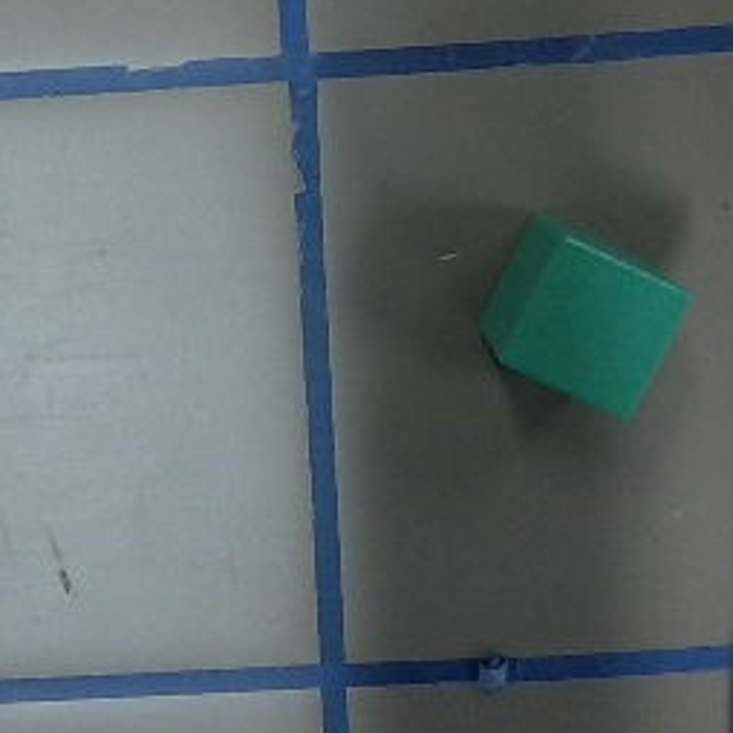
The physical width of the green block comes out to 0.066m.
